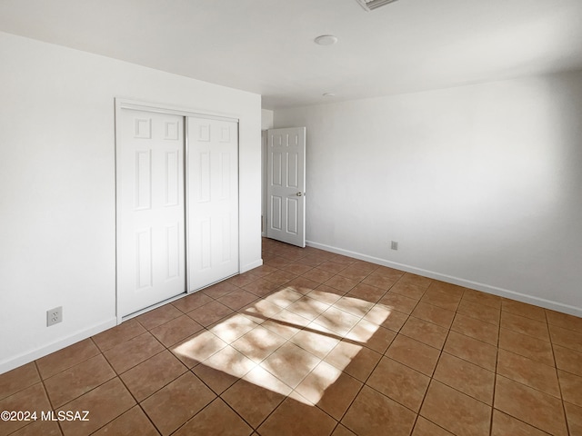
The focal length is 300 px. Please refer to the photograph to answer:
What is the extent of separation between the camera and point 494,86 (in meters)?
3.25

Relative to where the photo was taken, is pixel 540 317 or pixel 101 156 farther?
pixel 540 317

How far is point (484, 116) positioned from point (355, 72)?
164cm

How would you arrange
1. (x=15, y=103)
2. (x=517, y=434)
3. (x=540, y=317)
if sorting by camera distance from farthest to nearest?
(x=540, y=317) > (x=15, y=103) > (x=517, y=434)

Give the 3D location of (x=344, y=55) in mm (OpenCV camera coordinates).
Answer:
(445, -1357, 2475)

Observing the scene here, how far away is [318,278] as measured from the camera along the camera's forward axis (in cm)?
393

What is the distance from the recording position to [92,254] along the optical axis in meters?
2.56

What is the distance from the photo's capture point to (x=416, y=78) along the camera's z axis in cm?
316

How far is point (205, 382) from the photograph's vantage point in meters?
2.06

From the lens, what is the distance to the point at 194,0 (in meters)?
1.63

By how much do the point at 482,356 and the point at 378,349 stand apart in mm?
816

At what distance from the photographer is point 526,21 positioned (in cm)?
185

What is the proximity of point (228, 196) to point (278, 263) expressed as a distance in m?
1.32

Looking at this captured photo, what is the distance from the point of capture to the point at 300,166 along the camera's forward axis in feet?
16.2

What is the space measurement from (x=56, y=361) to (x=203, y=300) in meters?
1.32

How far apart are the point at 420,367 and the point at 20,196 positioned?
3213mm

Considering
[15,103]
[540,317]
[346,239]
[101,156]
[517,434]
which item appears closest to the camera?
[517,434]

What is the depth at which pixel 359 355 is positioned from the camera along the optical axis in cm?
238

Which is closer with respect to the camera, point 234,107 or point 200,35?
point 200,35

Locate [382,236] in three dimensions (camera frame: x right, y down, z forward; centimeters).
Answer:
(136, 28, 440)

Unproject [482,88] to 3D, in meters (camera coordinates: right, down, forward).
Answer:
(2.15, -1.46, 3.32)

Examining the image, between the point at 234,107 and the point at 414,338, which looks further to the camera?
the point at 234,107

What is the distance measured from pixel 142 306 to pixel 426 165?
3747 millimetres
